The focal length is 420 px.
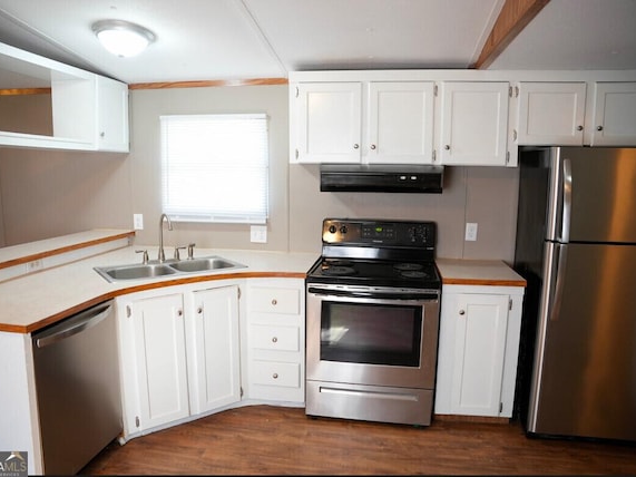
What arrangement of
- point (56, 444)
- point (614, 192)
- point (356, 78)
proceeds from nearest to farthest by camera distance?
1. point (56, 444)
2. point (614, 192)
3. point (356, 78)

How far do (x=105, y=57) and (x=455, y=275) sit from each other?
8.44ft

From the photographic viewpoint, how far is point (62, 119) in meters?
2.80

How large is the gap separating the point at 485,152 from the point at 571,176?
0.52 m

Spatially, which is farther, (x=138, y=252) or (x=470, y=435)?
(x=138, y=252)

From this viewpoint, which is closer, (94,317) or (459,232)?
(94,317)

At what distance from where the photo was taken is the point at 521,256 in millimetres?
2727

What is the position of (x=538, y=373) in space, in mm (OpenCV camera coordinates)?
(1232, 756, 2376)

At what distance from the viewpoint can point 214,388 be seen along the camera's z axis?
2553 millimetres

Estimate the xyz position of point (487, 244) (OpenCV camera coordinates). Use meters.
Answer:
(1.17, 0.04, 2.95)

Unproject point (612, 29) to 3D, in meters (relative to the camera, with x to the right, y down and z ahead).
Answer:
(1.36, -0.97, 1.97)

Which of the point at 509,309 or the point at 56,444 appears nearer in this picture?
the point at 56,444

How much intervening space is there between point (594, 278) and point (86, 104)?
321 cm

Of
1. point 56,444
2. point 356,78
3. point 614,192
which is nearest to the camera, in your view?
point 56,444

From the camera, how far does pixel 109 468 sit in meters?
2.13

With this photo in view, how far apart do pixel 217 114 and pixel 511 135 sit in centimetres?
197

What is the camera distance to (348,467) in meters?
2.14

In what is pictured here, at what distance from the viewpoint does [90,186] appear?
331 centimetres

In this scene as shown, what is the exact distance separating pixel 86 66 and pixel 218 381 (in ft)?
7.43

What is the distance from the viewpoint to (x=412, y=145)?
2.61 metres

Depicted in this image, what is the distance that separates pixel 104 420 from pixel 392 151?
2.19 meters

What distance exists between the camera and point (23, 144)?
2282 mm

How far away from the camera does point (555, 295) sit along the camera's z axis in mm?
2291
